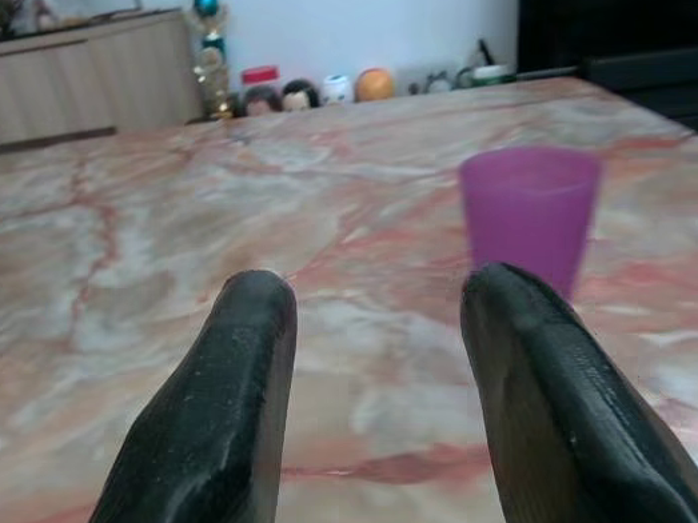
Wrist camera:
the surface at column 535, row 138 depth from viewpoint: 0.61 m
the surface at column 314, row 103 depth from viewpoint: 1.48 m
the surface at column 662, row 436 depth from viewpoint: 0.06 m
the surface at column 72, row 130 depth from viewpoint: 1.02 m
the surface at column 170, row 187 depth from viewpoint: 0.63 m
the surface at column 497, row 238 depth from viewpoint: 0.28 m
